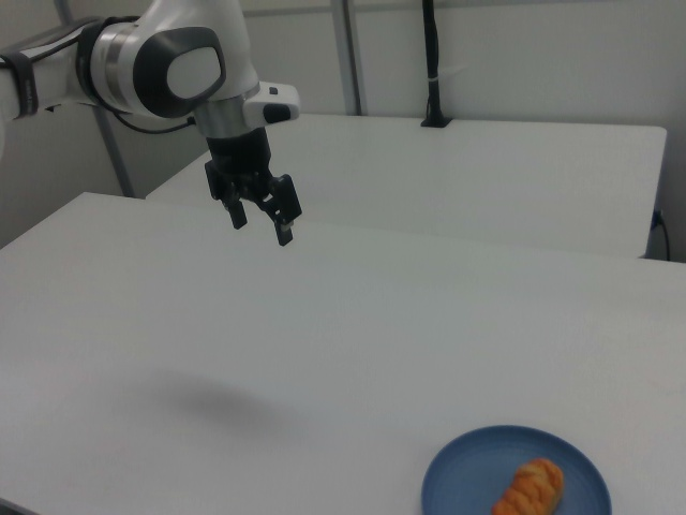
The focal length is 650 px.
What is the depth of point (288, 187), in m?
0.828
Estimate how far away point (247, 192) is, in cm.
84.8
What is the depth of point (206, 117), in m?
0.772
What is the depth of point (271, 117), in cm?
78.5
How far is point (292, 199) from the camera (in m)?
0.836
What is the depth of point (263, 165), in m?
0.827
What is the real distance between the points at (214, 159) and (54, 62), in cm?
21.2
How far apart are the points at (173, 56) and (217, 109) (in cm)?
11.0
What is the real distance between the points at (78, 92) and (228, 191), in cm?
23.0
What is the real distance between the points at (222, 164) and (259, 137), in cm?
5.8
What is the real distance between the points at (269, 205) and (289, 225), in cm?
4.1
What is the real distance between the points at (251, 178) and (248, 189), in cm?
1.5
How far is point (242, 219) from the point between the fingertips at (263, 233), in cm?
4.4
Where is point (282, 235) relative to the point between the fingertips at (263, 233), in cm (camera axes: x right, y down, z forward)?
3.1, 0.4, -4.2
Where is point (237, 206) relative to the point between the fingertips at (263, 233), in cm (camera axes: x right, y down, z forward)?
-3.7, -3.8, 0.7
